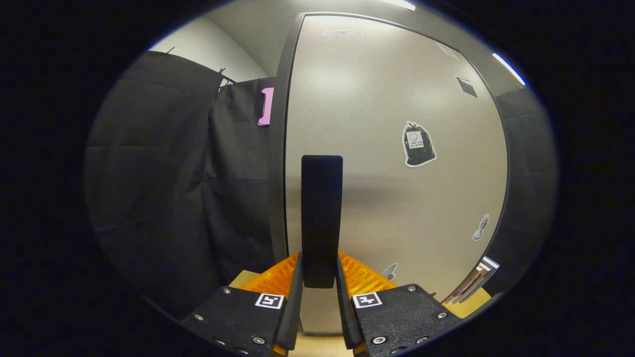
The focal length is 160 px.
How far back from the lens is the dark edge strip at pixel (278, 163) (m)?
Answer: 0.14 m
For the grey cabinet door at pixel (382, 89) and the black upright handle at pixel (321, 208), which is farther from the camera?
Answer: the grey cabinet door
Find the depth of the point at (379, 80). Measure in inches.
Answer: 5 in
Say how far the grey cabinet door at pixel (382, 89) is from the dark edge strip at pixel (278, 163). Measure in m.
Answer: 0.14 m
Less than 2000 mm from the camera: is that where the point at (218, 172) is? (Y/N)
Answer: Y
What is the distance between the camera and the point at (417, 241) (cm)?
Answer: 16 cm
